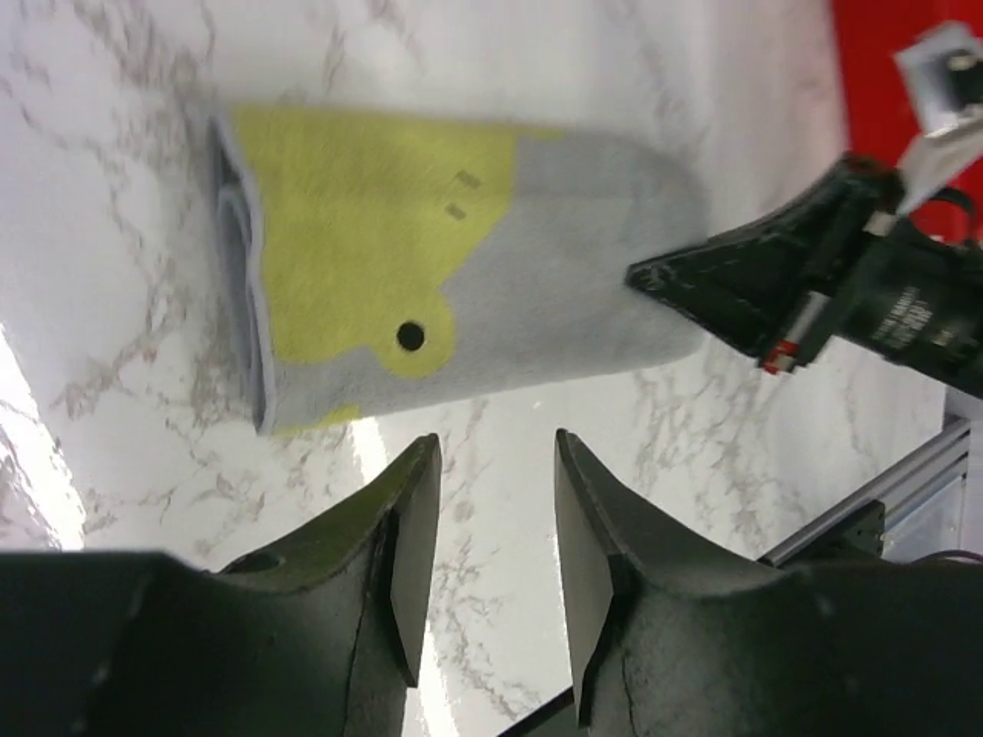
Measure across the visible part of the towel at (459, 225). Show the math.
Actual span ≈ 13.4 cm
Edges: (441, 119), (489, 392)
Span in the image = √((489 - 441)² + (392 - 119)²) = 277 px
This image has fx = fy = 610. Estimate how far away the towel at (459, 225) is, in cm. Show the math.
Distance = focal length · actual span / span in the image = 610 · 13.4 / 277 = 29.5 cm
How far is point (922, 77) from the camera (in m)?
0.239
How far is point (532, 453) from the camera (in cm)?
36.1
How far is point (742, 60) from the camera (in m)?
0.393
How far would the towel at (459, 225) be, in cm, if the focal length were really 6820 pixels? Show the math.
Distance = focal length · actual span / span in the image = 6820 · 13.4 / 277 = 329.9 cm
